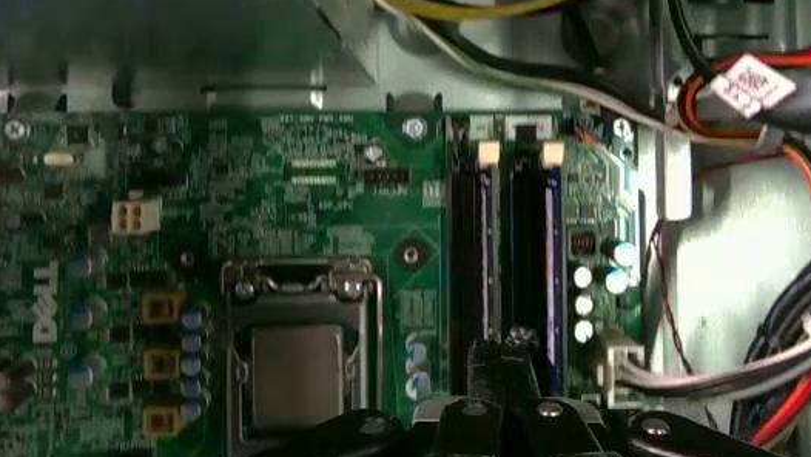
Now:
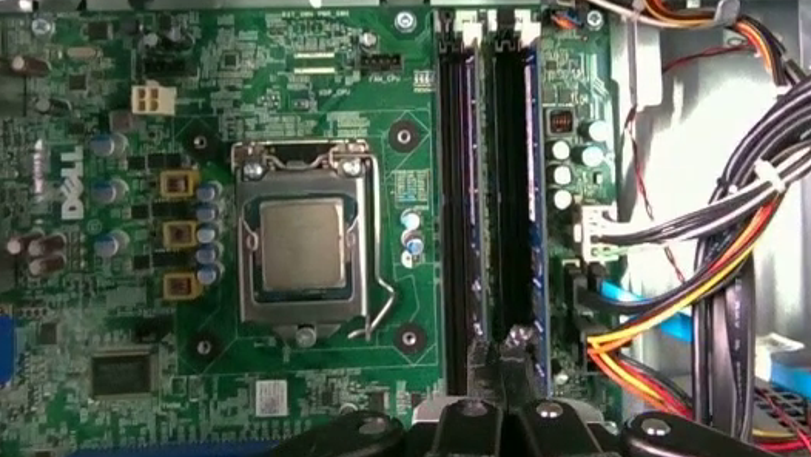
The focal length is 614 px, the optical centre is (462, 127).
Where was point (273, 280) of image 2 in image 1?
[264, 414]
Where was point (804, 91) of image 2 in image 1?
out of view
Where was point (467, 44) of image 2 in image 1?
[484, 164]
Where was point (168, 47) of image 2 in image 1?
[154, 157]
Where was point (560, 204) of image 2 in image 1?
[581, 337]
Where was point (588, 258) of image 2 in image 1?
[611, 403]
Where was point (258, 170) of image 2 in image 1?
[250, 291]
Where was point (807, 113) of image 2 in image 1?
out of view
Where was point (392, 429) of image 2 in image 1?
on the gripper
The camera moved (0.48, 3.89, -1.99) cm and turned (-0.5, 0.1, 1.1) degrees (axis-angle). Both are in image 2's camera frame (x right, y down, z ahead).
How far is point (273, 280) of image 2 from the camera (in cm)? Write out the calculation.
Match in image 1: (264, 414)
Lens distortion: small
Without the rotation = (264, 414) rotated by (0.5, -0.1, -1.1) degrees = (269, 411)
Parallax in y = 411 − 280 = 131 px
Pixels from centre = 411 − 127 = 284 px
Depth = (focal length × move down − pixels from centre × move ahead) / parallax = (614 × 3.89 − 284 × (-1.99)) / 131 = (2388.46 − (-565.16)) / 131 = 2953.62 / 131 = 22.5 cm
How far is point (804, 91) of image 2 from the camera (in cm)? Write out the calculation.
Match in image 1: out of view, so can't triangulate
Depth ≈ 18.4 cm
